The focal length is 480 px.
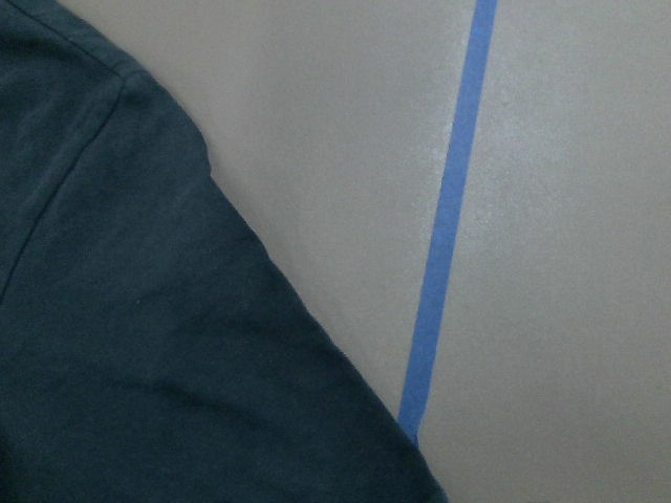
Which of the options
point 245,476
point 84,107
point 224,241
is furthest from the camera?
point 84,107

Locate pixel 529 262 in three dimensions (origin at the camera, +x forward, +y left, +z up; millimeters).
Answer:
(199, -79, -5)

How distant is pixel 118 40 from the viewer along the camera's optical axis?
0.244m

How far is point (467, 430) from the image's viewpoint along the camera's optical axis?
18.3 cm

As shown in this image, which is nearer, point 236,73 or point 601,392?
point 601,392

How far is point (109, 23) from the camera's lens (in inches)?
9.74

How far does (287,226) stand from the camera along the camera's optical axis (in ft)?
0.689

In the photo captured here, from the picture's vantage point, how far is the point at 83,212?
20.9 centimetres

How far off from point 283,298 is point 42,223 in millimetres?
108

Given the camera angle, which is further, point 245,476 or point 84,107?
point 84,107

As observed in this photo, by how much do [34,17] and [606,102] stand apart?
0.278 metres

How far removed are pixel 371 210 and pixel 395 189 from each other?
1.4cm

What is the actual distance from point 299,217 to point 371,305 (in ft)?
0.163

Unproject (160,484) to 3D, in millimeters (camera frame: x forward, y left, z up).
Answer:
(182, 66, -89)

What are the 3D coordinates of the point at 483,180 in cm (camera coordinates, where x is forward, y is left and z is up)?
(21.1, -6.4, 3.0)

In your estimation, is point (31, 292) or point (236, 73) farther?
point (236, 73)

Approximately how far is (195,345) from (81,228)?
0.071 meters

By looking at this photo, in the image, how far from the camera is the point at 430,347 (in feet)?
0.630

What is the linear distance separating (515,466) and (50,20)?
0.292 metres

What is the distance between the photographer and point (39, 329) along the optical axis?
19.8cm

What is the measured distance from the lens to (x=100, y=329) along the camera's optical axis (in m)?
0.200

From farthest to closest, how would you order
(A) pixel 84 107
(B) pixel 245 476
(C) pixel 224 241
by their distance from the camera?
(A) pixel 84 107 → (C) pixel 224 241 → (B) pixel 245 476

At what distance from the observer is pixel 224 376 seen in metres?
0.192
